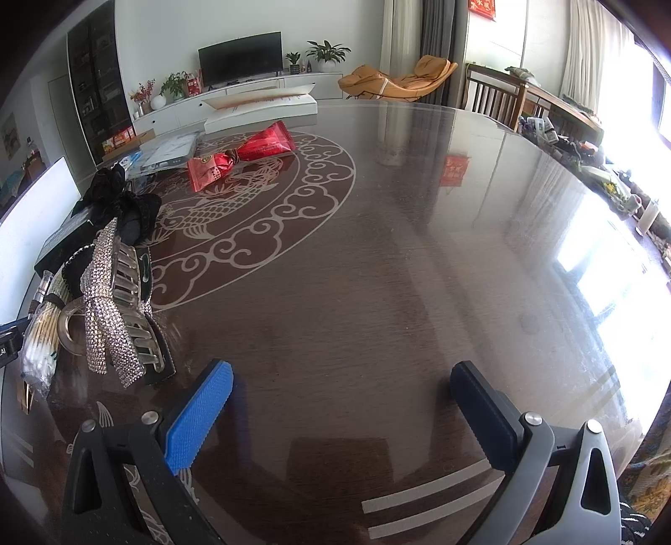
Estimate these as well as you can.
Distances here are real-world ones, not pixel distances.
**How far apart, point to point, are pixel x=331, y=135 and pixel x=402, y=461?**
0.360 meters or so.

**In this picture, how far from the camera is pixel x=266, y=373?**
Its depth is about 0.116 meters.

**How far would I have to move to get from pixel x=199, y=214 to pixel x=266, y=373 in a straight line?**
0.161 meters or so.

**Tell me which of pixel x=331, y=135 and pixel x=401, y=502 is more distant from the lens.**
Pixel x=331, y=135 sits farther back.

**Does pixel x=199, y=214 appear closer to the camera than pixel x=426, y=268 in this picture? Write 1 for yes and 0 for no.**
0

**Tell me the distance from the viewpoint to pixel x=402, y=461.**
I'd say 0.091 meters.

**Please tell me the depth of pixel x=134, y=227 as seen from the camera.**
About 0.159 meters from the camera.

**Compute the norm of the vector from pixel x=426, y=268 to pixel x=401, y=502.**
I get 0.133 meters.

